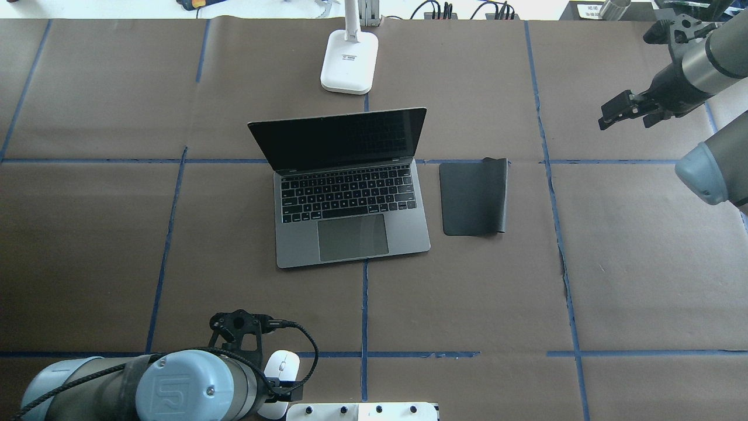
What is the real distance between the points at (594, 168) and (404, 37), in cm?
54.9
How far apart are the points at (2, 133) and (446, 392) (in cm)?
108.9
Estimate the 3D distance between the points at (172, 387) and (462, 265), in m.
0.577
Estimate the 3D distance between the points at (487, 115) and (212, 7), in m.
0.860
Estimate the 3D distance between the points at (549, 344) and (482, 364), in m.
0.132
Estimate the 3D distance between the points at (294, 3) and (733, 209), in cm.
121.1
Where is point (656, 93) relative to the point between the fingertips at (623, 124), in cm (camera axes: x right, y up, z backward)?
-2.1, 2.3, 12.0
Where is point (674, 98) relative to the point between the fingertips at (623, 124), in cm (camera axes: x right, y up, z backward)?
-0.9, 0.9, 14.2
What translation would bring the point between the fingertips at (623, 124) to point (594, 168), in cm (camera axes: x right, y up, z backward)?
2.2, -6.8, -14.0
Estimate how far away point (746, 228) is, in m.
0.854
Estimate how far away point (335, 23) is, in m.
1.025
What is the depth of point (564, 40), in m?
1.023
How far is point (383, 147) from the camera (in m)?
0.897
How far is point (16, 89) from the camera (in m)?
0.945
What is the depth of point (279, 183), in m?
0.868
